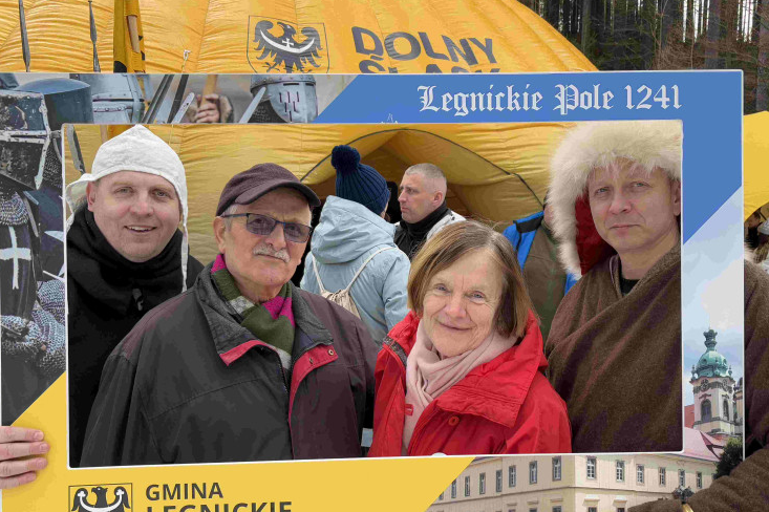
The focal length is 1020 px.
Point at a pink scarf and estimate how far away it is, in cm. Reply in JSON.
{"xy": [440, 375], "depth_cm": 173.1}
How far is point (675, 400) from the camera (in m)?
1.68
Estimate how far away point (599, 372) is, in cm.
172.5
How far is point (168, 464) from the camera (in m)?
1.66
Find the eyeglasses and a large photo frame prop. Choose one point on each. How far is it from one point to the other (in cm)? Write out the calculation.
Eyeglasses: pixel (271, 225), depth: about 170.8 cm
Large photo frame prop: pixel (388, 135), depth: about 171.4 cm
Gap across the image: about 24.7 cm
Depth gap = 171.4 - 170.8 = 0.6 cm
Total distance = sqrt(gap across the image^2 + depth gap^2) = sqrt(24.7^2 + 0.6^2) = 24.7 cm
